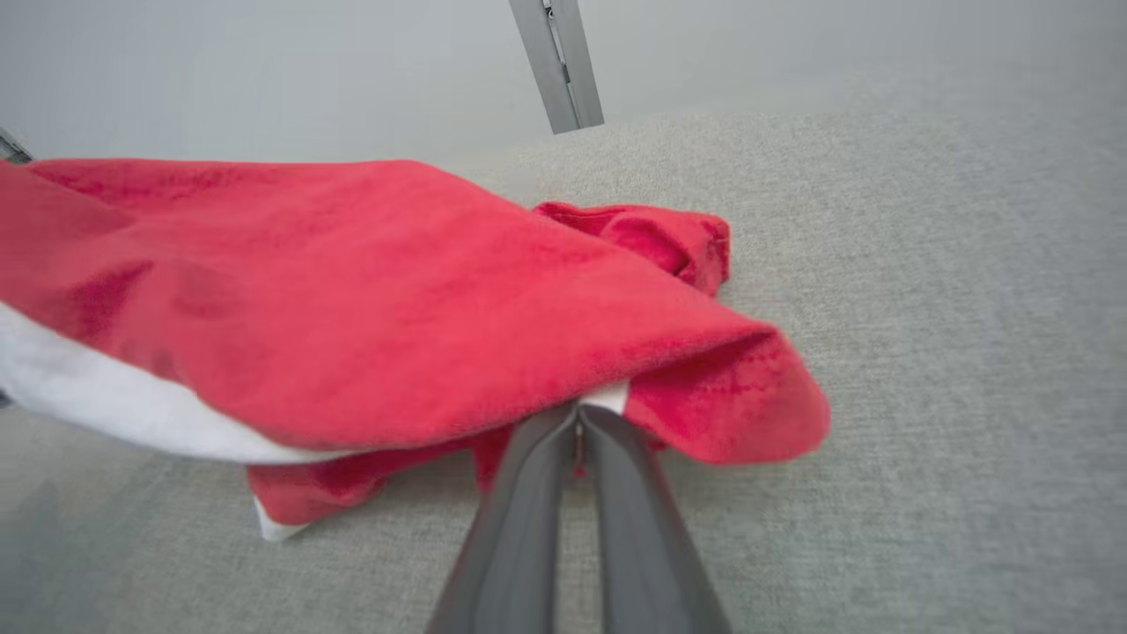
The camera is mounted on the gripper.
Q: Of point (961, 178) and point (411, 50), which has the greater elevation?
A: point (411, 50)
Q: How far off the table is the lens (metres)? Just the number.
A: 0.123
